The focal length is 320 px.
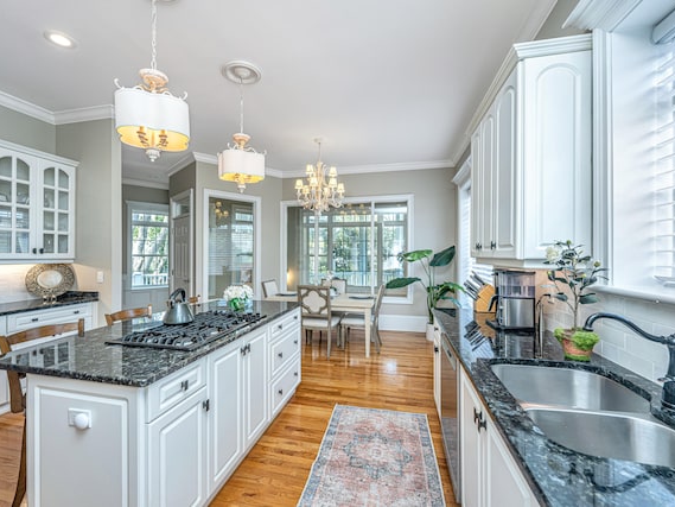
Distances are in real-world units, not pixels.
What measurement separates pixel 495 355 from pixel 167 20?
9.36ft

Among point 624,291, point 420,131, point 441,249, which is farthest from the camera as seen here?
point 441,249

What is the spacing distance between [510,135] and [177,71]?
267cm

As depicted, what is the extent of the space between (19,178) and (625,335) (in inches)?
183

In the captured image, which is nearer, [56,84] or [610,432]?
[610,432]

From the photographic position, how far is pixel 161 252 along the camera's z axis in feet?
21.7

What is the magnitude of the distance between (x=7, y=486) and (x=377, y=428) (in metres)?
2.44

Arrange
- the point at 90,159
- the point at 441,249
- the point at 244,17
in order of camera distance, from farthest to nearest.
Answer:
the point at 441,249, the point at 90,159, the point at 244,17

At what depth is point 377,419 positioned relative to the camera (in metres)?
2.71

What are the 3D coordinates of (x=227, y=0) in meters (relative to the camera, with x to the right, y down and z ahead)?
(-0.69, -1.56, 1.93)

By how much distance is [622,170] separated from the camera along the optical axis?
1.43 meters

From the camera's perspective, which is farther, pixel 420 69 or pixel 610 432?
pixel 420 69

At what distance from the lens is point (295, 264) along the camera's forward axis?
629 cm

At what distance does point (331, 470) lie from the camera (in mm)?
2058

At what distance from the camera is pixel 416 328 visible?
571 centimetres

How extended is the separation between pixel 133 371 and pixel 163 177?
6089mm

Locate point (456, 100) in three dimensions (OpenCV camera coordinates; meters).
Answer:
(1.20, -1.57, 3.33)

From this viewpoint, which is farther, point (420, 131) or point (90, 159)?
point (420, 131)

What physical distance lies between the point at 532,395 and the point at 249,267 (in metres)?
4.95

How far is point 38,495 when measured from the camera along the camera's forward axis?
4.39 ft

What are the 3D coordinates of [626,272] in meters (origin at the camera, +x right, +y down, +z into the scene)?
(1.22, 0.08, 1.42)

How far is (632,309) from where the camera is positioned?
1376 millimetres

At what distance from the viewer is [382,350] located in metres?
4.59
